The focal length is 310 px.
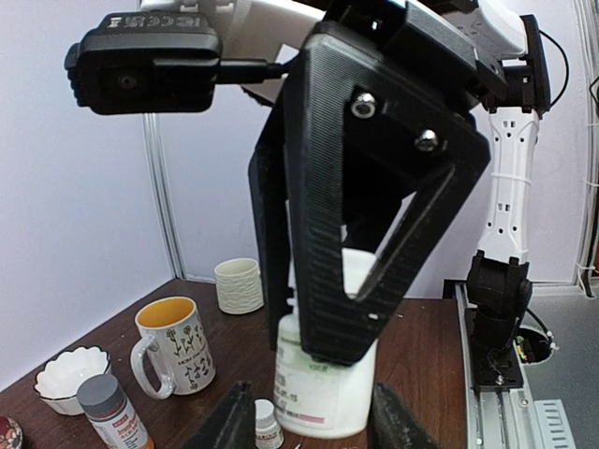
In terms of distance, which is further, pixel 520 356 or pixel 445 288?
pixel 445 288

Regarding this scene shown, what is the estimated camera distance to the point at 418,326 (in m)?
0.492

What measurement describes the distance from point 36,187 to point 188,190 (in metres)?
0.396

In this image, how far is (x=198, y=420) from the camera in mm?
337

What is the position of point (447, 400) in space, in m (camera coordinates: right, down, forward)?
(0.172, 0.206, 0.326)

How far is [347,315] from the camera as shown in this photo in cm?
7.0

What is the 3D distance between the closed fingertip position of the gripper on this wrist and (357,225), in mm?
68

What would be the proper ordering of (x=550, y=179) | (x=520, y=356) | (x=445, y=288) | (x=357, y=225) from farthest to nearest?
(x=445, y=288) > (x=550, y=179) > (x=520, y=356) > (x=357, y=225)

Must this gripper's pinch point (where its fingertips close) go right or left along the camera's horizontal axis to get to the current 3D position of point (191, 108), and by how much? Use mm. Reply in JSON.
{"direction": "left", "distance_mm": 44}

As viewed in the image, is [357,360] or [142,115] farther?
[142,115]

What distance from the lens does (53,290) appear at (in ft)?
1.649

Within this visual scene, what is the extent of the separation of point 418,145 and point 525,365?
0.433m

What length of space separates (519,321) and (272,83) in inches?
17.10

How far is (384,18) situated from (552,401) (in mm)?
433

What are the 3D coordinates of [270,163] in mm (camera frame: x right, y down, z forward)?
(-15, -28, 120)

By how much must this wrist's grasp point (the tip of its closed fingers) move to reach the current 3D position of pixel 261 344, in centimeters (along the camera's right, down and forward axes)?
(-7.9, 13.0, 40.4)

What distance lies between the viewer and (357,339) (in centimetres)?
7.0

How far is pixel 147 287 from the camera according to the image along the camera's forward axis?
2.492 feet

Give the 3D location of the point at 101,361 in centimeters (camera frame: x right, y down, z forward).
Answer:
(-33.0, 20.3, 40.0)

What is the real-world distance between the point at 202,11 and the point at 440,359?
468 mm

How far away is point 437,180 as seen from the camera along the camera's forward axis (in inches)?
3.32

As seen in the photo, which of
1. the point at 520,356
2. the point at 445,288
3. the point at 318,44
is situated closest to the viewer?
the point at 318,44

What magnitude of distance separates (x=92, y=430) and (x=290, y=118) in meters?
0.468

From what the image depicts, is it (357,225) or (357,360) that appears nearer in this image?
(357,360)

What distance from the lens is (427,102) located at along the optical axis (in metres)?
0.078

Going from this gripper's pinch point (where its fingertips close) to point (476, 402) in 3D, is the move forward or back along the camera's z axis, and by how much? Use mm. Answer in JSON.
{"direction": "forward", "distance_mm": 217}

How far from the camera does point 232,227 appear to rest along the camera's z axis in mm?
768
